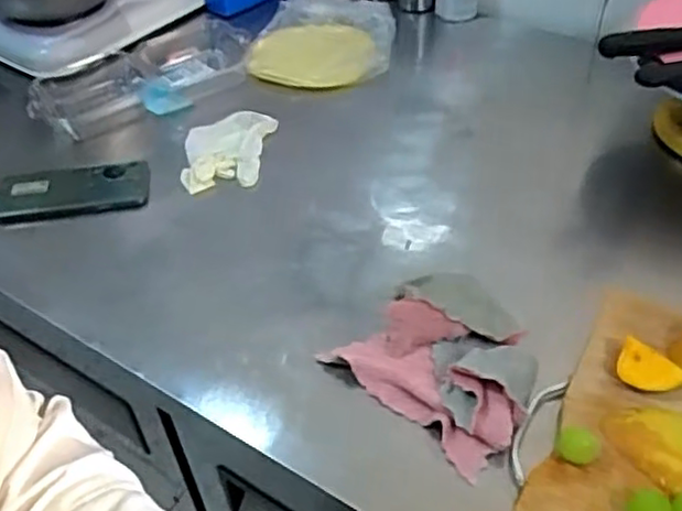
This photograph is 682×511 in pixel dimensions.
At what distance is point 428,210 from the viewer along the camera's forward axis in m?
0.810

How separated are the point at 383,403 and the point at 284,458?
0.316 ft

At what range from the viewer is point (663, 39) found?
2.497 ft

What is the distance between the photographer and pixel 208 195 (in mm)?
831

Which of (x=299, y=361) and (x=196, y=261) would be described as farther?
(x=196, y=261)

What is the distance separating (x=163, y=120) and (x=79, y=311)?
32.3cm

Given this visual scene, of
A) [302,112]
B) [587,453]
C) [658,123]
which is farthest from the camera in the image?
[302,112]

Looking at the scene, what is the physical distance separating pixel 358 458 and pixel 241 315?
19.1 centimetres

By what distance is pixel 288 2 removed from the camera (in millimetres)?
1091

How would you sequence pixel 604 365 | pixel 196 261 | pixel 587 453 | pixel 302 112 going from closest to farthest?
pixel 587 453
pixel 604 365
pixel 196 261
pixel 302 112

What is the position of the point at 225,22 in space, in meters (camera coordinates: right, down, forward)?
(-0.169, -0.341, 1.056)

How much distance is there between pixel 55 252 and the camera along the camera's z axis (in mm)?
793

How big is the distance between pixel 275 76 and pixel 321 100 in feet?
0.245

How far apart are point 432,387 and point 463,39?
701mm

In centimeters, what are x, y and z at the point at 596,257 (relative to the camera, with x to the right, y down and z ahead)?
(31.8, 0.2, 88.8)

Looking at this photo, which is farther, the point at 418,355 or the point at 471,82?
the point at 471,82

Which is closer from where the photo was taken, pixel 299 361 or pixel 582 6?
pixel 299 361

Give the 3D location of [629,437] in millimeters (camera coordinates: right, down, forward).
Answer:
(227, 143, 560)

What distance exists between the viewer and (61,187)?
2.749 ft

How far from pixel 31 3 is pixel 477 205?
66.1 cm

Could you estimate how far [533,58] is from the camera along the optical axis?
1058 millimetres

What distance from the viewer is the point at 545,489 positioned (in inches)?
21.29

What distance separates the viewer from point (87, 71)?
3.230 ft
